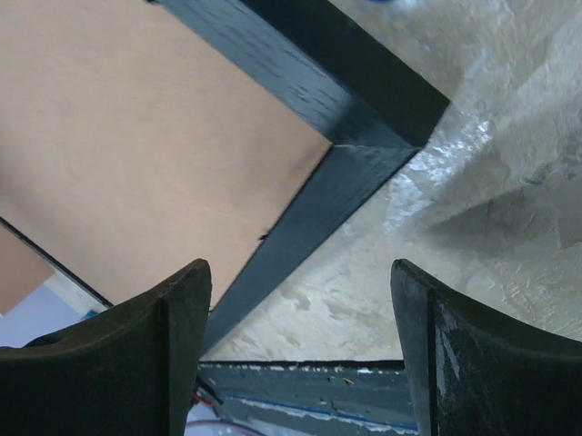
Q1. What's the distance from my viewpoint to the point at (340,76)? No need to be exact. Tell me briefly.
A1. Roughly 10 centimetres.

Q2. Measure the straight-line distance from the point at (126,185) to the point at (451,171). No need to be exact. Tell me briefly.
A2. Looks like 17 centimetres.

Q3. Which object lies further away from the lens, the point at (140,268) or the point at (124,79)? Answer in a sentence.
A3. The point at (140,268) is deeper.

